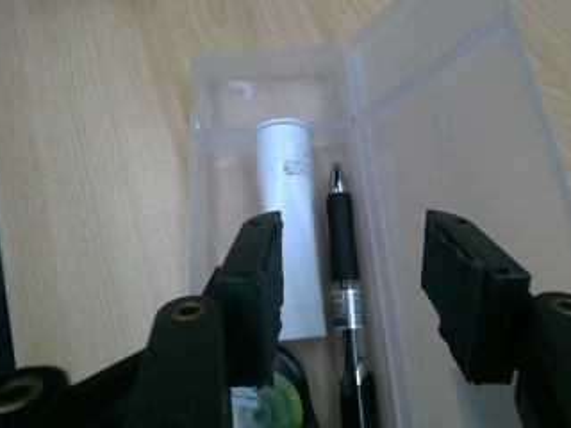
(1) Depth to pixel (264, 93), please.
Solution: 0.198m
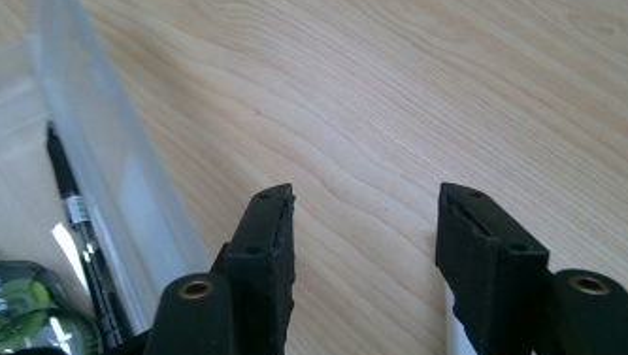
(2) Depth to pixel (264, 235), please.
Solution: 0.080m
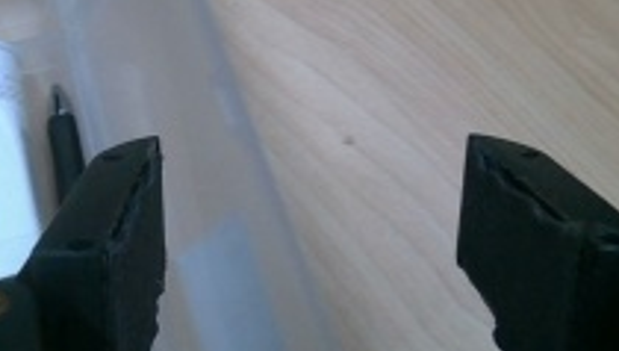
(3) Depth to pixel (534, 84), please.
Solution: 0.268m
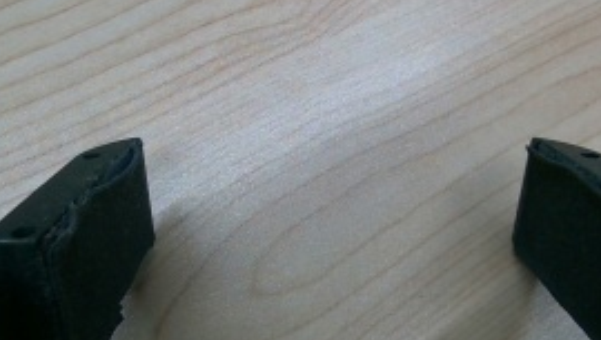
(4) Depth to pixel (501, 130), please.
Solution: 0.113m
